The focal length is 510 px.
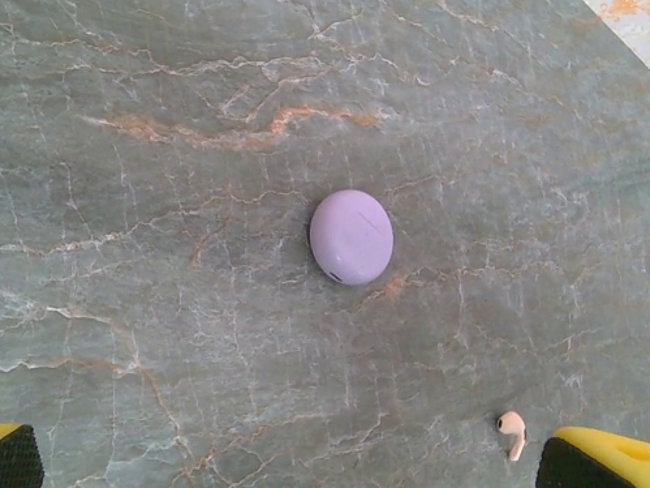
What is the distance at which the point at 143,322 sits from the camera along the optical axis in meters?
0.21

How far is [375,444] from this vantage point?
0.901ft

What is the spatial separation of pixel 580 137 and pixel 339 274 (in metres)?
0.33

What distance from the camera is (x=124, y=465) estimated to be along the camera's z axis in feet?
0.63

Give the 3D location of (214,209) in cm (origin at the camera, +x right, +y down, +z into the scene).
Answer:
(-5.1, -1.6, 23.5)

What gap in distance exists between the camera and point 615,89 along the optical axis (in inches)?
21.57

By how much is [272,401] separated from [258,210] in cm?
9.2

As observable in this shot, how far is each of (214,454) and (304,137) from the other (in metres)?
0.16

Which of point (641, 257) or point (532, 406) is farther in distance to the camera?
point (641, 257)

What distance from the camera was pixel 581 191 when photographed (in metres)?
0.47

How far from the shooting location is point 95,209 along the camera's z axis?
0.658ft

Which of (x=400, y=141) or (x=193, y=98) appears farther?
(x=400, y=141)

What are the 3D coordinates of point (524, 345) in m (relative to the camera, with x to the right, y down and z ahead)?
(0.142, 0.073, 0.376)

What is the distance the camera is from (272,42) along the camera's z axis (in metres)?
0.27

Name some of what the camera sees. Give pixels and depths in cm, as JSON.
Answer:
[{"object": "counter", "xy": [68, 208], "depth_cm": 19.4}, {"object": "salmon-pink earbud", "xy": [512, 420], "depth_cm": 33.7}, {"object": "closed lilac case", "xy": [351, 236], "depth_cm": 25.8}]

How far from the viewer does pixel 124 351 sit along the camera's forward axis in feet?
0.65

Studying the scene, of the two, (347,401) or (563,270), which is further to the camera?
(563,270)

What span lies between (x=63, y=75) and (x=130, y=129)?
1.31 inches
